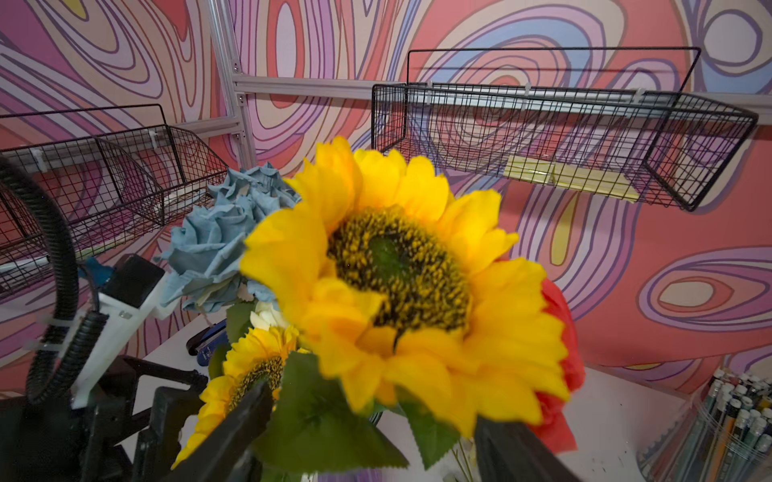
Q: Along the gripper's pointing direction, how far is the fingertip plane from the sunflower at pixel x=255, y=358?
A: 3.1 inches
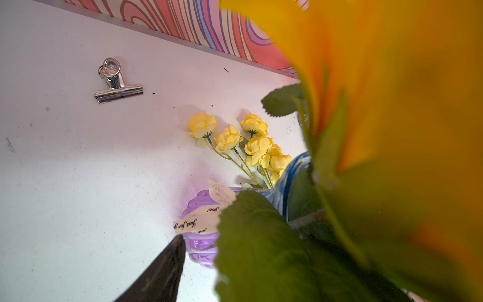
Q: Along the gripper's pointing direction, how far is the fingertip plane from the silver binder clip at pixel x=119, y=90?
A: 8.5 inches
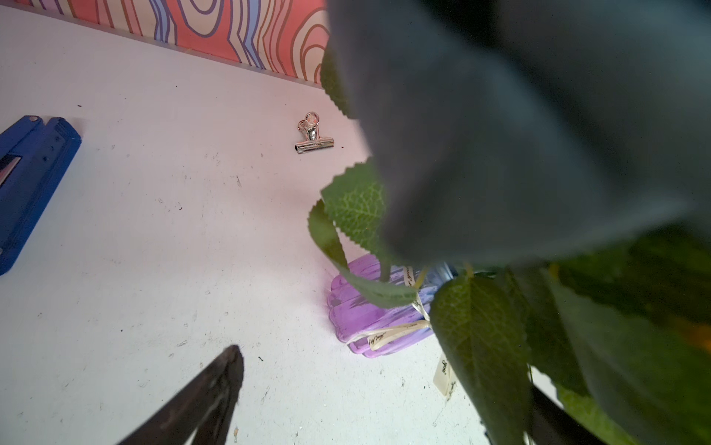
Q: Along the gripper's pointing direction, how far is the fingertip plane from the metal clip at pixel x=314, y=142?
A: 13.7 inches
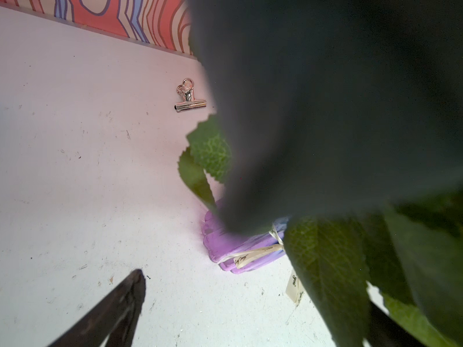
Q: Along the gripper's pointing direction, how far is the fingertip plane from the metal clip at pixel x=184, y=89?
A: 13.6 inches
